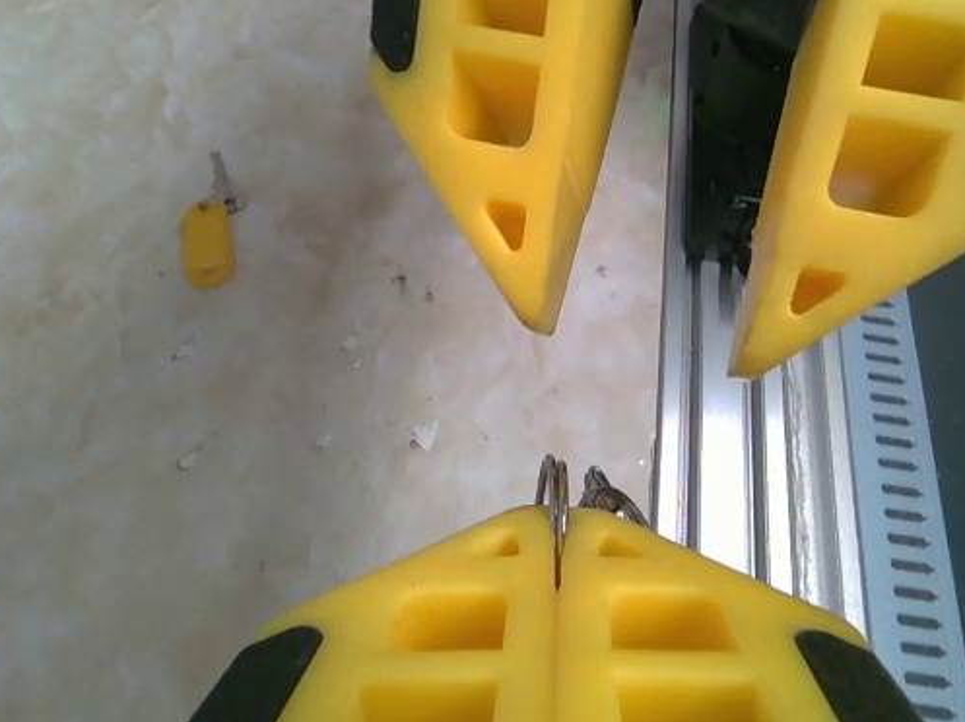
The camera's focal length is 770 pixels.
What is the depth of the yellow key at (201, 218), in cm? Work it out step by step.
Physical span ≈ 2.5 cm
Edges: (182, 216), (230, 222)
Span in pixels = √((230 − 182)² + (222 − 216)²) = 48 px
Distance = focal length × physical span ÷ span in pixels = 770 × 2.5 ÷ 48 = 40.1 cm
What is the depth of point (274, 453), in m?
0.321
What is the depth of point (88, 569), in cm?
28.9
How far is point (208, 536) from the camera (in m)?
0.300
